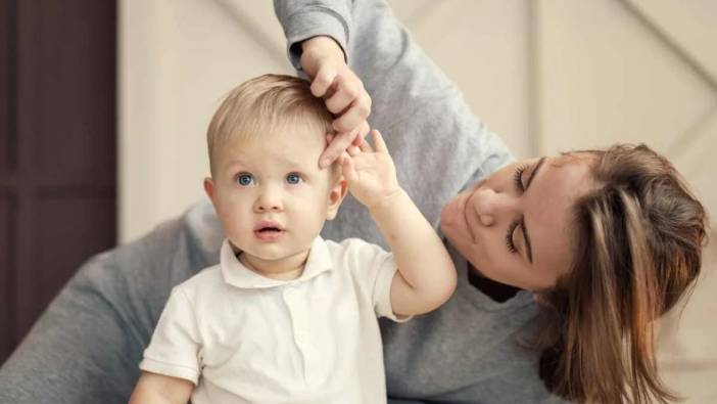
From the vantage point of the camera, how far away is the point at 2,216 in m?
2.32

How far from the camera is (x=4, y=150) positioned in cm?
229

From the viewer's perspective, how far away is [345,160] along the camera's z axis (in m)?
0.99

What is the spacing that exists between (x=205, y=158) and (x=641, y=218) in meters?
1.35

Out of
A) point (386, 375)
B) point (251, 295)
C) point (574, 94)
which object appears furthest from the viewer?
point (574, 94)

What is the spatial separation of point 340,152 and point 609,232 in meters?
0.34

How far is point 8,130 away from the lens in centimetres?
230

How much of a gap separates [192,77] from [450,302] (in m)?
1.14

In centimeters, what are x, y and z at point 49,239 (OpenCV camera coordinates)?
(-86, 11, 235)

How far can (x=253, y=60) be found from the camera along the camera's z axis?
2.10 m

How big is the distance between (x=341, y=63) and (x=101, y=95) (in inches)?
55.3

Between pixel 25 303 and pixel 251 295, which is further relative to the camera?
pixel 25 303

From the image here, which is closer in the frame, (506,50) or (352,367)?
(352,367)

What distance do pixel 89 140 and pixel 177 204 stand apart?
33 cm

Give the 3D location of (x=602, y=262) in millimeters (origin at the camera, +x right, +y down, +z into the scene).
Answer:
(295, 73, 1021)

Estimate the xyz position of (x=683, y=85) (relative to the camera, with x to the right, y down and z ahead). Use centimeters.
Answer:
(78, -28, 201)

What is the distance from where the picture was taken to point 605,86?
6.68ft

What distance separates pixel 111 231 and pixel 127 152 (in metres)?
0.31

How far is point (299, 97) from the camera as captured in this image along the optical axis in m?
0.98

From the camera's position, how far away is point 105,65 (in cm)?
225

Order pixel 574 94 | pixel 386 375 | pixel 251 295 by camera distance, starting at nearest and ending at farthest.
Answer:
pixel 251 295 < pixel 386 375 < pixel 574 94

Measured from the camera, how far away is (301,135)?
0.95 meters

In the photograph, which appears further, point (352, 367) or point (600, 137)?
point (600, 137)
